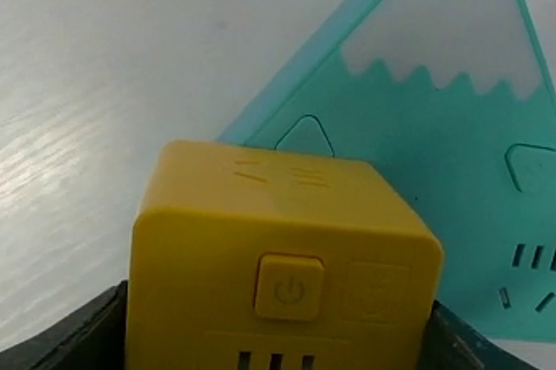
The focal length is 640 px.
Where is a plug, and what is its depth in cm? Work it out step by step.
Pixel: (286, 270)
Endpoints: (128, 305), (425, 322)
Span in pixels = sqrt((425 - 128)**2 + (322 - 305)**2) = 297 px
Real span ~ 5.9 cm
Distance = focal length * real span / span in pixels = 640 * 5.9 / 297 = 12.7 cm
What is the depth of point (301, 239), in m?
0.121
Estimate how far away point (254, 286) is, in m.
0.123
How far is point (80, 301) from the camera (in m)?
0.205
